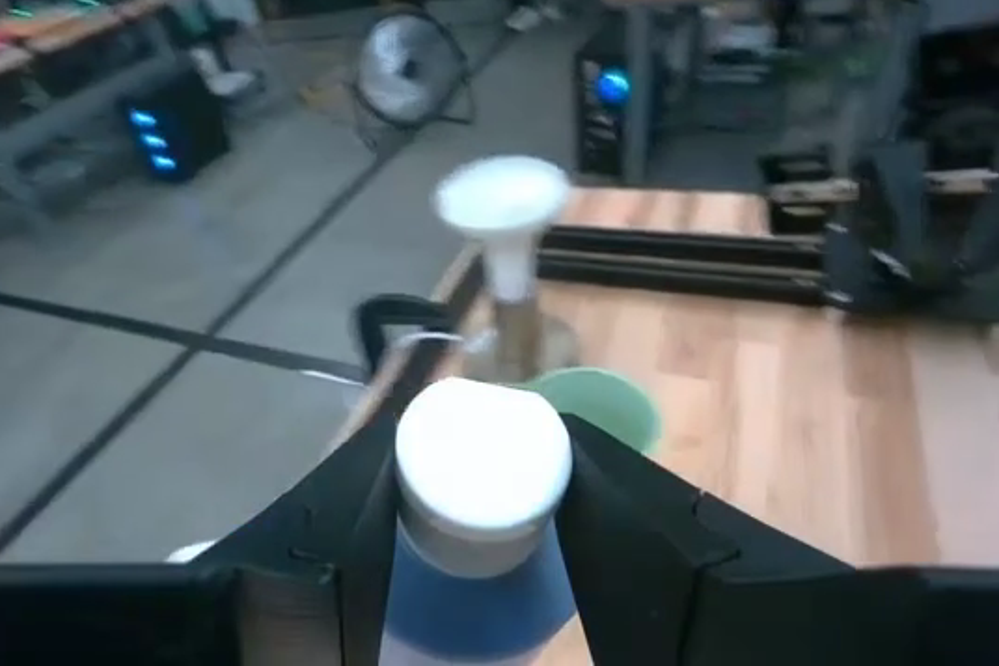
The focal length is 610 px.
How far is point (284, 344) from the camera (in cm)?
204.3
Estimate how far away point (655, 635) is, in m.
0.067
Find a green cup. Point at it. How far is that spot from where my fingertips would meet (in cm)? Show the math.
Where the fingertips would meet: at (482, 441), depth ≈ 11.0 cm
Green cup: at (591, 394), depth ≈ 36.2 cm
Forward = object depth - fingertip depth = 36.2 - 11.0 = 25.2 cm
Right of the fingertips ≈ 8.9 cm
Down from the fingertips ≈ 1.6 cm
Straight-line distance = √(forward² + right² + down²) = √(25.2² + 8.9² + 1.6²) = 26.8 cm
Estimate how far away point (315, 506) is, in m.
0.069
